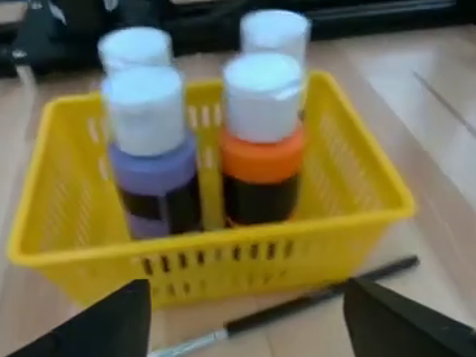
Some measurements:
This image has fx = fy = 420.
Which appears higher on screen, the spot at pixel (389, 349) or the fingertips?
the fingertips
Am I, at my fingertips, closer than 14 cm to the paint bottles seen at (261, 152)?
yes
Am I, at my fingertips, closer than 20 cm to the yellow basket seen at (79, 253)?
yes
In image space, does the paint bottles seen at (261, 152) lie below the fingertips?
no
